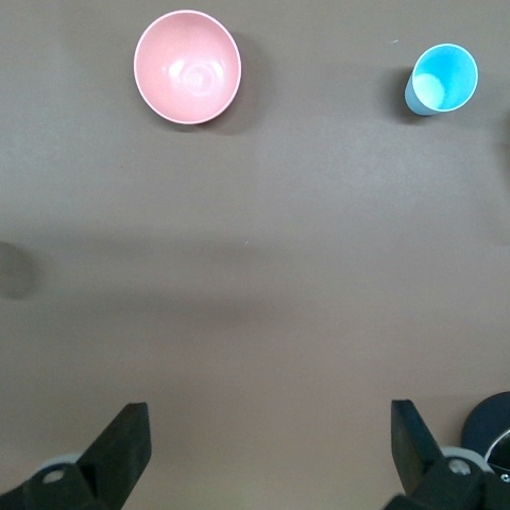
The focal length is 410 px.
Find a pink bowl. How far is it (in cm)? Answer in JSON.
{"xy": [186, 61], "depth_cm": 54.6}
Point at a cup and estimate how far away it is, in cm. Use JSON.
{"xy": [443, 80], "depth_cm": 53.9}
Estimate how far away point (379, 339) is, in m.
0.615
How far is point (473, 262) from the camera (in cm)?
59.4
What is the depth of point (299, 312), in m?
0.611
